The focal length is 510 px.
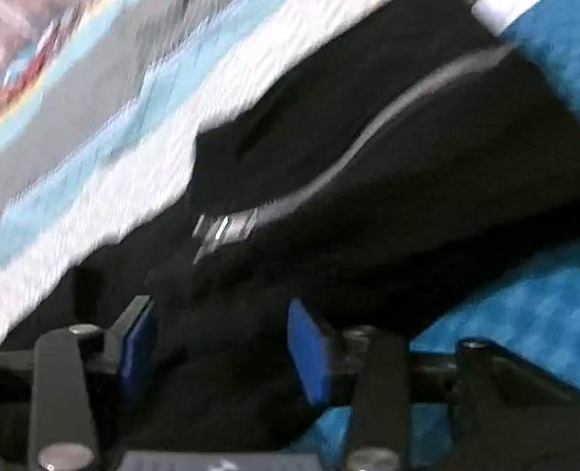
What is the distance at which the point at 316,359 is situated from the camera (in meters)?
0.095

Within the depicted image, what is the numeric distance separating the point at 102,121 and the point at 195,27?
19.3 centimetres

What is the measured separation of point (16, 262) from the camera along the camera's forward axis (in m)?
0.653

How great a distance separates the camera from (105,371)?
0.083 metres

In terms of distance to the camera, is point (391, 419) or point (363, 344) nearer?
point (391, 419)

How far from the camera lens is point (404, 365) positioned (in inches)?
3.39

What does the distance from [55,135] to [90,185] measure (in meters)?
0.227

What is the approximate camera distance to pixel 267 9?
506mm

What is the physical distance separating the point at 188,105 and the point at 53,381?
459mm

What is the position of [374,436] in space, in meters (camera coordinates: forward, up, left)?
(0.065, -0.027, -0.012)

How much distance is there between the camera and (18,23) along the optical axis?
4.250ft

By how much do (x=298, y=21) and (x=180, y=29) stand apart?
0.911ft

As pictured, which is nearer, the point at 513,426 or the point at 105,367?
the point at 513,426

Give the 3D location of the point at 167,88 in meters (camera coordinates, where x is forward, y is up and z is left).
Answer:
(0.601, 0.180, 0.148)

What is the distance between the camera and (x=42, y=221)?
683 millimetres

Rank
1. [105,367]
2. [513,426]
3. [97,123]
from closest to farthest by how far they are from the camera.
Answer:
[513,426] → [105,367] → [97,123]

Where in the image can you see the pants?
(406, 127)

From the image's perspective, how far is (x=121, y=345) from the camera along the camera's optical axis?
93mm
